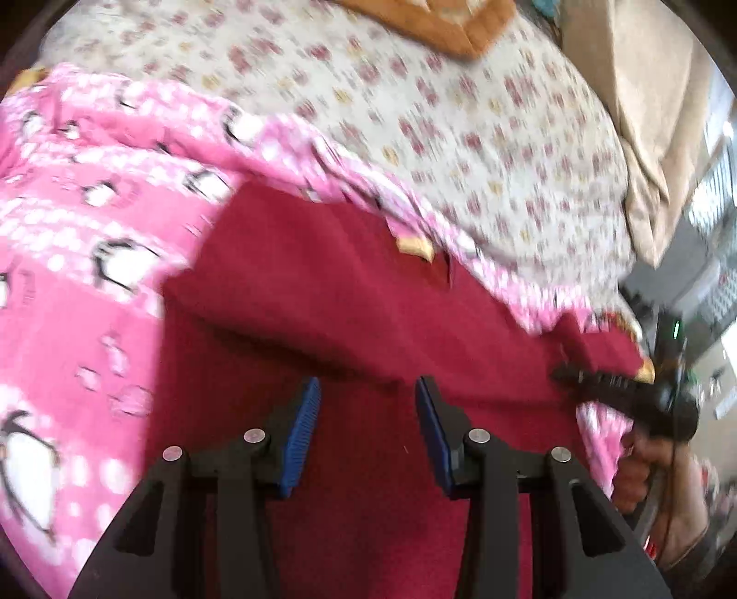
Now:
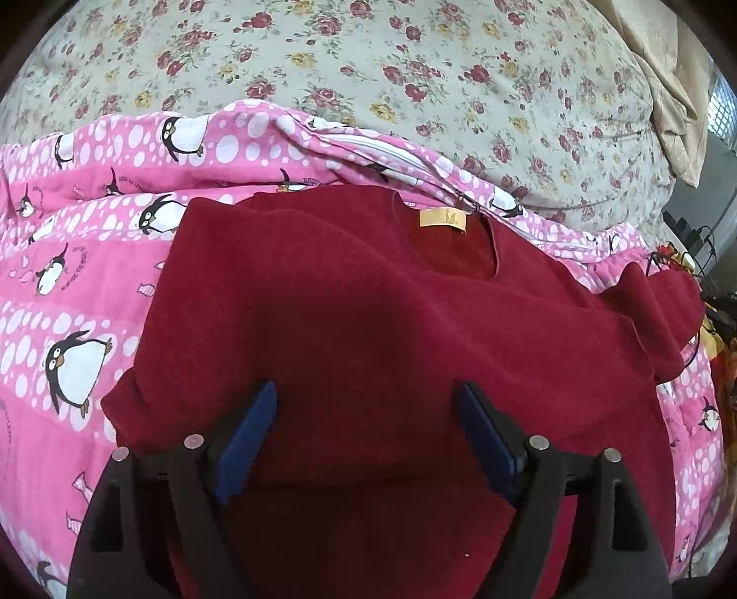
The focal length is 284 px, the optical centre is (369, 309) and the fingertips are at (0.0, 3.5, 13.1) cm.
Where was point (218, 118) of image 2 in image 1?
[272, 124]
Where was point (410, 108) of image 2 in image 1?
[411, 157]
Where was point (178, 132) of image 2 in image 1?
[236, 122]
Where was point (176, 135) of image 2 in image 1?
[234, 124]
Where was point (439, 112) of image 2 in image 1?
[432, 165]
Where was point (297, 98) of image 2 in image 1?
[331, 127]
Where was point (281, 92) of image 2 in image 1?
[320, 118]
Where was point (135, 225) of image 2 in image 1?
[180, 181]
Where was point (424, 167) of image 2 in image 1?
[410, 205]
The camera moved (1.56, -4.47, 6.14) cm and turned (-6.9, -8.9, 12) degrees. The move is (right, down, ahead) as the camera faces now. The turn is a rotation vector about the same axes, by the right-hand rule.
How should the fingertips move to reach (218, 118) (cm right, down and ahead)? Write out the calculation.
Match in image 1: (272, 124)
Lens distortion: too large to triangulate
Depth ~ 16.2 cm
Right of the camera ~ -11.8 cm
Down from the camera ~ -15.0 cm
Offset = (right, down, depth) - fingertips = (-11.8, -15.0, 16.2) - (0.0, 3.5, 13.1) = (-11.8, -18.5, 3.1) cm
Would the fingertips close on that exact spot? no
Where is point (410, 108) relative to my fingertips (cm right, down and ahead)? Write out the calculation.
Match in image 1: (411, 157)
Lens distortion: too large to triangulate
Depth ~ 22.6 cm
Right of the camera ~ 4.1 cm
Down from the camera ~ -19.8 cm
Offset = (right, down, depth) - fingertips = (4.1, -19.8, 22.6) - (0.0, 3.5, 13.1) = (4.1, -23.3, 9.5) cm
Would the fingertips close on that exact spot? no
